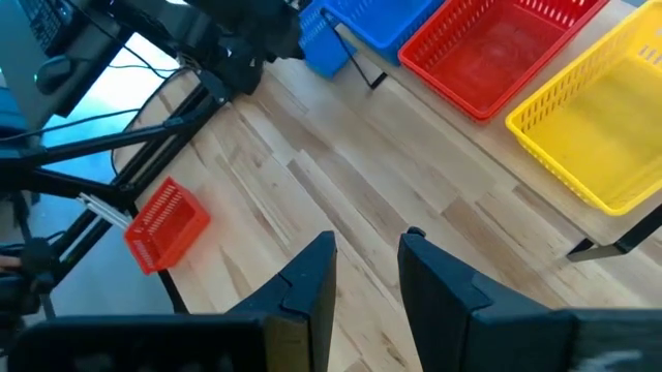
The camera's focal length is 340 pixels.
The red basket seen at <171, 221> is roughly 15.5cm across.
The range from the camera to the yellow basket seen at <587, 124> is 31.1cm.
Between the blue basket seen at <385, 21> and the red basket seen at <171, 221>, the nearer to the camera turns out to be the blue basket.
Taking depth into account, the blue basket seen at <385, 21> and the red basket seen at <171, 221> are 54.1cm apart.
